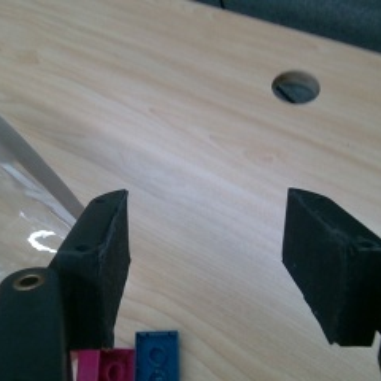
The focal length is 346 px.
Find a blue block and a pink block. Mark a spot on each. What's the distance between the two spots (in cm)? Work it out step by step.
Blue block: pixel (158, 358), depth ≈ 24.6 cm
Pink block: pixel (114, 365), depth ≈ 24.0 cm
Gap across the image ≈ 3.0 cm
Depth gap = 24.6 - 24.0 = 0.6 cm
Distance = √(gap across the image² + depth gap²) = √(3.0² + 0.6²) = 3.1 cm
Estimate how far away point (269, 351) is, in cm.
24.9
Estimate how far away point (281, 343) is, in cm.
25.1
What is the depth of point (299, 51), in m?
0.390
